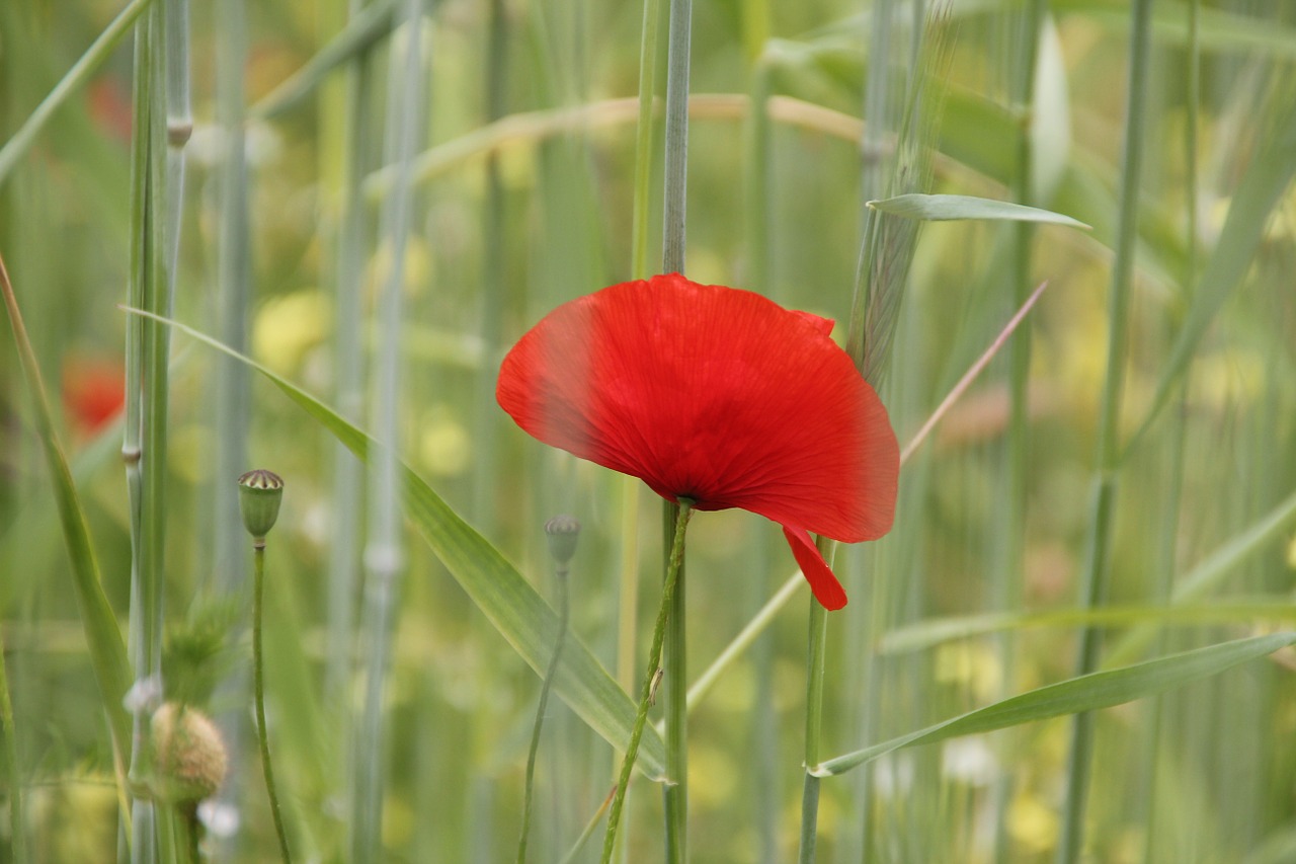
Estimate the distance between the camera and the green stem at [675, 706].
A. 7.6 in
B. 11.1 in
C. 5.1 in
D. 3.5 in
B
I need the actual distance from the slender green leaf at [489, 585] to the green seed pod at [186, 754], not the on-screen one.
A. 4.0 in
B. 8.9 in
C. 5.9 in
D. 2.6 in
D
Please report the distance between the lens and the green seed pod at [186, 754].
A. 5.5 in
B. 11.8 in
B
What is the depth value of the spot at pixel [634, 439]?
A. 5.0 in
B. 10.8 in
B
What is the depth value of the poppy flower stalk?
A. 10.7 in
B. 6.4 in
A
What's the range from the camera to the slender green leaf at [489, 585]?
A. 11.5 in
B. 20.0 in
A
